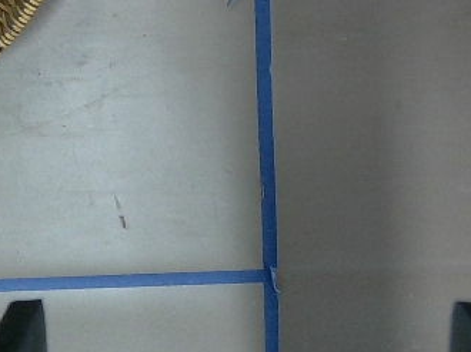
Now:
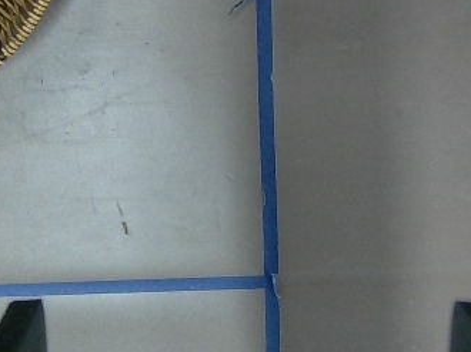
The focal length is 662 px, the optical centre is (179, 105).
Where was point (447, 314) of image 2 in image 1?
[447, 310]
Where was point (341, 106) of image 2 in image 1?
[340, 98]
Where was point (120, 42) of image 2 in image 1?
[117, 33]
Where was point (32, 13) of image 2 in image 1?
[28, 4]
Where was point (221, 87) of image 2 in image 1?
[219, 79]
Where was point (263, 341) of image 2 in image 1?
[262, 335]
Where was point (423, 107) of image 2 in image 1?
[422, 99]
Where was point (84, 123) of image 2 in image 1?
[81, 116]
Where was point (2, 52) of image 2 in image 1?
out of view
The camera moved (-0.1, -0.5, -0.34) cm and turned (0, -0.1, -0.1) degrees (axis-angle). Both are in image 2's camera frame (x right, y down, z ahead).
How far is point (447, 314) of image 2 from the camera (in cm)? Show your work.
In image 1: (447, 310)
Lens distortion: small
Corrected for the turn = (447, 310) rotated by (0, 0.1, 0.1) degrees = (448, 311)
Shift in y = 311 - 314 = -3 px, too small to triangulate
Depth ≈ 46.0 cm
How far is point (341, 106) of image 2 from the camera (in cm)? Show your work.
In image 1: (340, 98)
Lens distortion: small
Corrected for the turn = (340, 98) rotated by (0, 0.1, 0.1) degrees = (341, 98)
Shift in y = 98 - 106 = -8 px, too small to triangulate
Depth ≈ 43.2 cm
